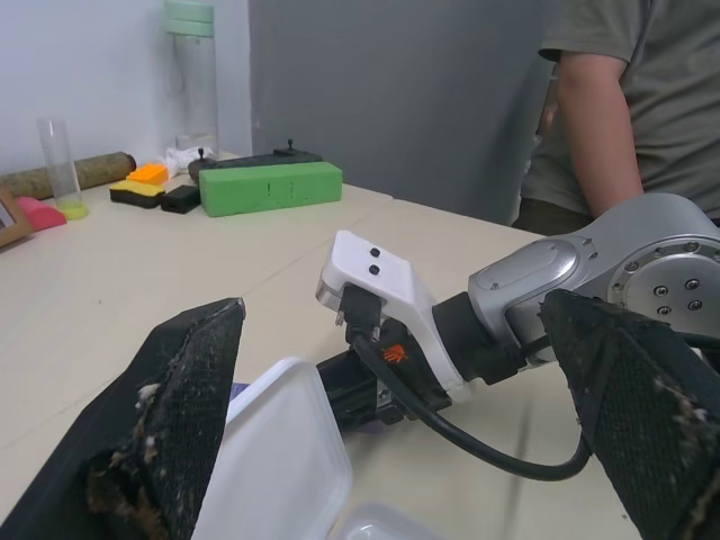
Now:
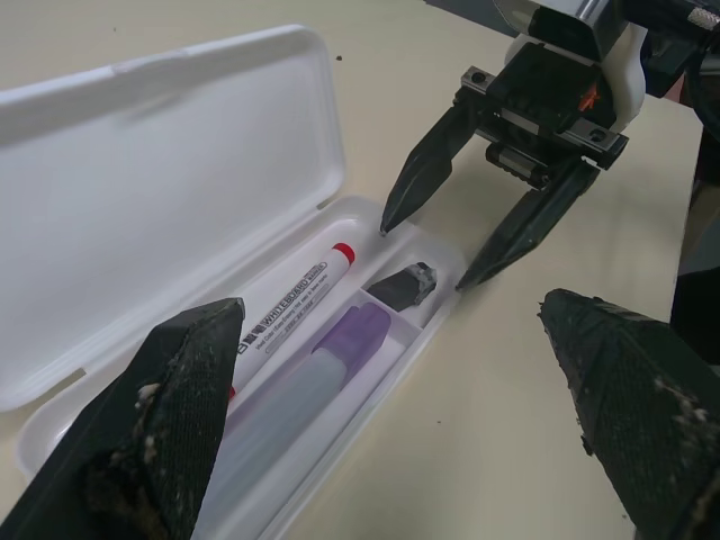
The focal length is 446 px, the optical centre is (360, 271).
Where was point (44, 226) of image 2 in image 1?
out of view
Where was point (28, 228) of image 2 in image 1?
out of view
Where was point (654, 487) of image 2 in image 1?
on the gripper
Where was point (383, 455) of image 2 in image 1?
out of view
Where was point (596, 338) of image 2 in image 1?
on the gripper
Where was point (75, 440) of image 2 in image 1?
on the gripper
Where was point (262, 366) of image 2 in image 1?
out of view
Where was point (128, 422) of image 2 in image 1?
on the gripper
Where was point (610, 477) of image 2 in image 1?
on the gripper
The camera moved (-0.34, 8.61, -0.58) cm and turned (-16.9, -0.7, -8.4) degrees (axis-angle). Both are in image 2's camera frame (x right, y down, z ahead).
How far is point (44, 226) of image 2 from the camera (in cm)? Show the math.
Same point in image 1: out of view, so can't triangulate
Depth: about 15.0 cm
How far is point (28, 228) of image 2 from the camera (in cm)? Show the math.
Same point in image 1: out of view, so can't triangulate
Depth: about 14.7 cm
